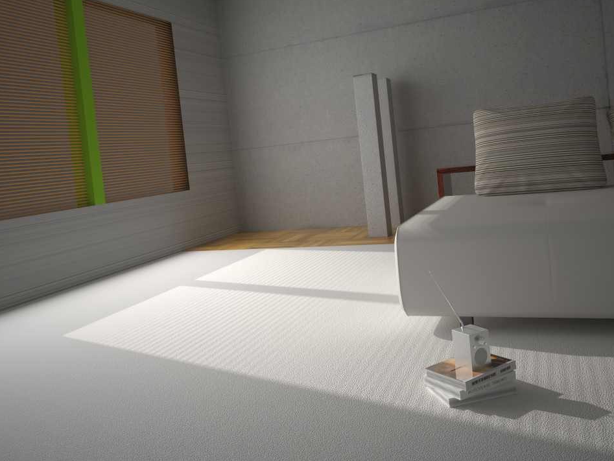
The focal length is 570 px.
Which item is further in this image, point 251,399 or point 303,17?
point 303,17

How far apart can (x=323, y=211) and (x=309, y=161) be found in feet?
2.16

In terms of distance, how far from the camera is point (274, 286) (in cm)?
417

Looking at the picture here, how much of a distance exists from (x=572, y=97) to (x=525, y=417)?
494 centimetres

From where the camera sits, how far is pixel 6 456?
6.58 ft

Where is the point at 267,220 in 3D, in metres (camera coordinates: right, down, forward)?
(-0.52, -0.13, 7.50)

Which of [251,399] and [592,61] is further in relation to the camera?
[592,61]

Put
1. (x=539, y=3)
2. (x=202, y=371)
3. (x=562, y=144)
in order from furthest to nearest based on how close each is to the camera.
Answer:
(x=539, y=3)
(x=562, y=144)
(x=202, y=371)

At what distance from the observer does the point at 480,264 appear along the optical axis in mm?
2639

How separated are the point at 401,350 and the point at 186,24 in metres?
5.34

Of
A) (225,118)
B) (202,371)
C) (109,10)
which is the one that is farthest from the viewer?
(225,118)

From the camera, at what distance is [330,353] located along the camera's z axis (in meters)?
2.68

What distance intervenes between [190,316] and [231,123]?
4.36 metres

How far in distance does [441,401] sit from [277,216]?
18.0 feet

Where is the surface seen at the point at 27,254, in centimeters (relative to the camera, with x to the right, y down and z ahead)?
(-220, 19, 452)

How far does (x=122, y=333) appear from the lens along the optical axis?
3.36m

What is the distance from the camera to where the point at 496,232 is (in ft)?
8.53

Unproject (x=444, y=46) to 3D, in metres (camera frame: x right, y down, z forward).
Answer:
(1.55, -2.07, 6.32)

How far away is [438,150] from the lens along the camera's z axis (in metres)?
6.53

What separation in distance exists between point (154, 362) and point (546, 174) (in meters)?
2.59

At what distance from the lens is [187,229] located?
6544 millimetres

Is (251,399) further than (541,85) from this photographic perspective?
No

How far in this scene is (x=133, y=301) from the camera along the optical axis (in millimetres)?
4159
